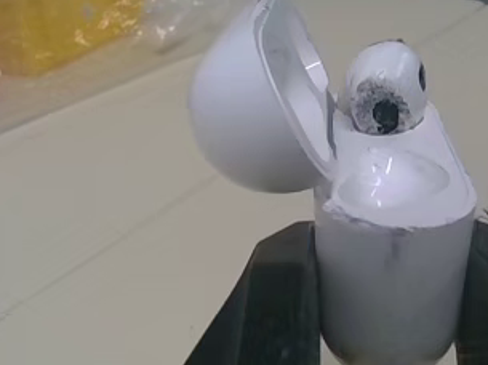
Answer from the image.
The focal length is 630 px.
The seated earbud at [388, 101] — how wide is it in reality (inches)?
0.4 inches.

Please report the distance between the lens and the lid at [260, 90].
(A) 5.4 inches
(B) 2.8 inches
(B) 2.8 inches

Estimate how far from the lens the seated earbud at [388, 101] is.
(A) 3.2 inches
(B) 6.7 inches
(A) 3.2 inches

